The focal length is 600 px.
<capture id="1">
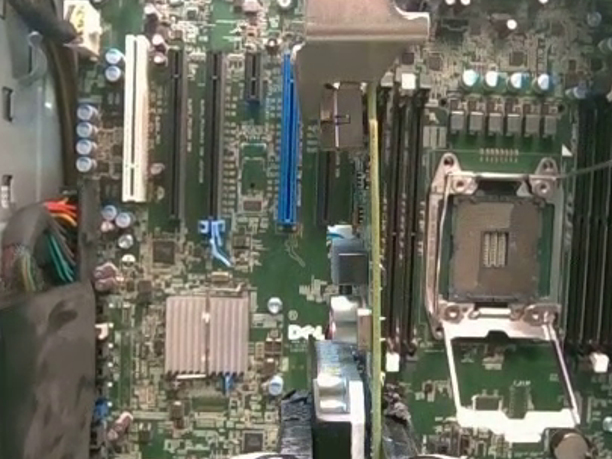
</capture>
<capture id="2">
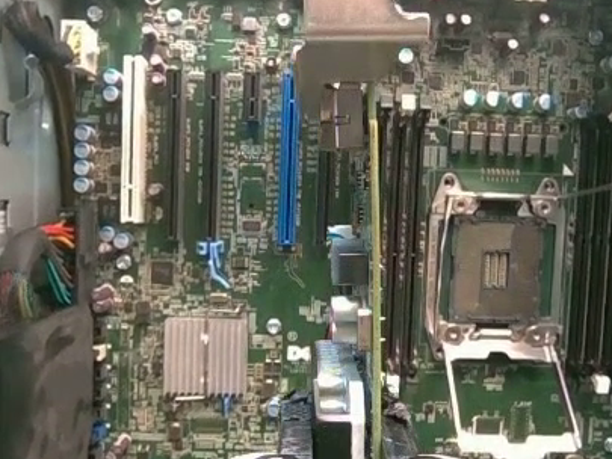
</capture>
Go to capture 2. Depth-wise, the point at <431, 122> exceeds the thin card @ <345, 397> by 19.2 cm.
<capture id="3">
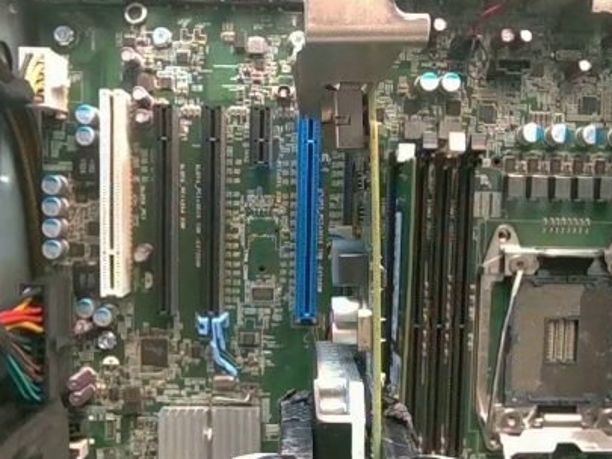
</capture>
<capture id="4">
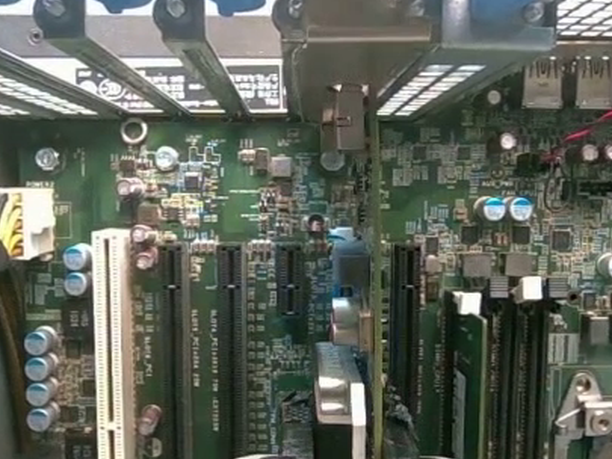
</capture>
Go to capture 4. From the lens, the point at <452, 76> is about 12.9 cm away.
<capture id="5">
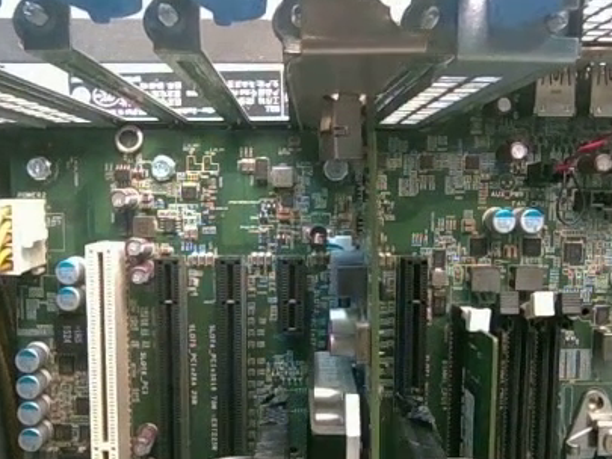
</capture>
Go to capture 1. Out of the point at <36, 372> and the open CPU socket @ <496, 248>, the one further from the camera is the open CPU socket @ <496, 248>.
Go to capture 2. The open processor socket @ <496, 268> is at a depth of 32.6 cm.
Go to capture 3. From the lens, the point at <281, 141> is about 25.9 cm away.
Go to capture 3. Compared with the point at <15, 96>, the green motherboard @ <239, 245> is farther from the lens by 5.4 cm.
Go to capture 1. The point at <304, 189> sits 32.6 cm from the camera.
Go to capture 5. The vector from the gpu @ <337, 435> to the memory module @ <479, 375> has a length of 6.9 cm.
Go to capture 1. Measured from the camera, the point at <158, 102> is 32.2 cm away.
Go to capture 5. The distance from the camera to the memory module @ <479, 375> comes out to 18.3 cm.
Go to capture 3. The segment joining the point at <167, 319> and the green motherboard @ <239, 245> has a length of 4.6 cm.
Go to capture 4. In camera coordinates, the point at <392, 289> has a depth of 21.1 cm.
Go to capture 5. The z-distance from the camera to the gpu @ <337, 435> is 13.2 cm.
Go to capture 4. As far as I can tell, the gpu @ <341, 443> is 12.1 cm from the camera.
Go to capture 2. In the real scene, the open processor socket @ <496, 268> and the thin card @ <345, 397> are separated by 21.8 cm, point to point.
